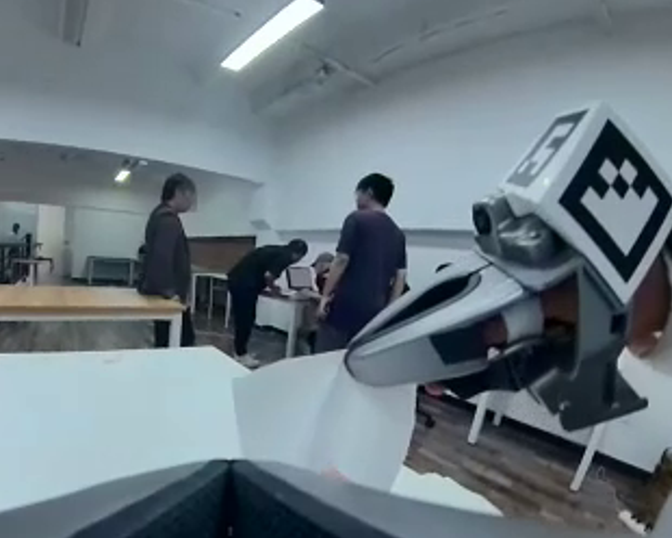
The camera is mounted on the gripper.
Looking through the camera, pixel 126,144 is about 275 centimeters away.
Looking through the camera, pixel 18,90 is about 192 centimeters away.
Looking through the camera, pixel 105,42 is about 241 centimeters away.
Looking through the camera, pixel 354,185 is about 326 centimeters away.
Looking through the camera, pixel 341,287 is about 178 centimeters away.
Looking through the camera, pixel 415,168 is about 285 centimeters away.
